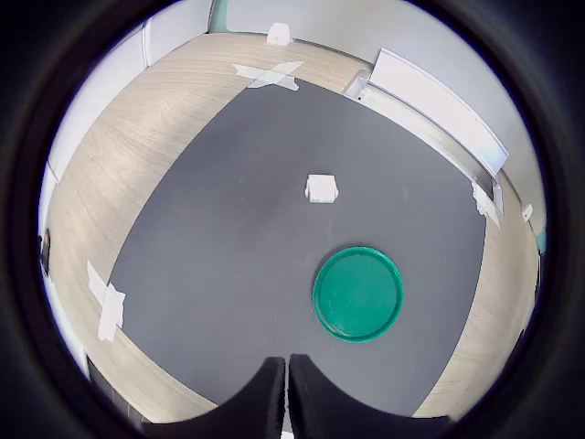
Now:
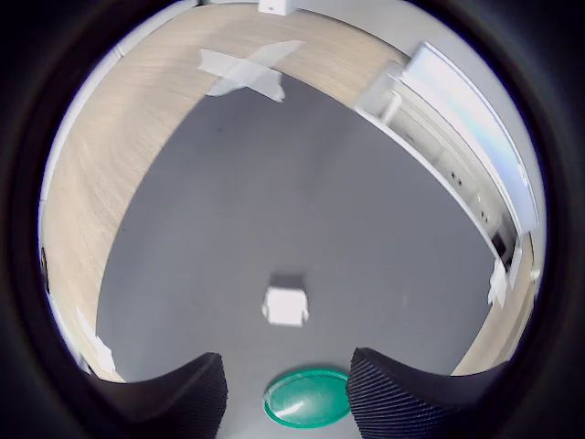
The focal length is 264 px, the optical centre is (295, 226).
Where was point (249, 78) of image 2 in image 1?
[275, 80]
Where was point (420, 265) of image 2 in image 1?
[408, 173]
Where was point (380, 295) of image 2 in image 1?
[387, 189]
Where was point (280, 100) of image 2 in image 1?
[296, 89]
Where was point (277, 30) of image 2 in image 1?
[284, 55]
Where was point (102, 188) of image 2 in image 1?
[157, 141]
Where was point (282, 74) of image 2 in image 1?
[296, 78]
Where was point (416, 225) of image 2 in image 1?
[397, 150]
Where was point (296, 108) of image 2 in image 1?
[308, 94]
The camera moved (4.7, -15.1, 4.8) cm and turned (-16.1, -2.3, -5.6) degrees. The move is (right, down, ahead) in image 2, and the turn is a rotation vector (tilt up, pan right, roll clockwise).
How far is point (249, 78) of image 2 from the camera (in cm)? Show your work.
Same point in image 1: (275, 80)
Lens distortion: too large to triangulate
Estimated depth: about 18.9 cm
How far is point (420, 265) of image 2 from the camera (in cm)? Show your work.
Same point in image 1: (408, 173)
Lens distortion: too large to triangulate
Estimated depth: about 18.8 cm
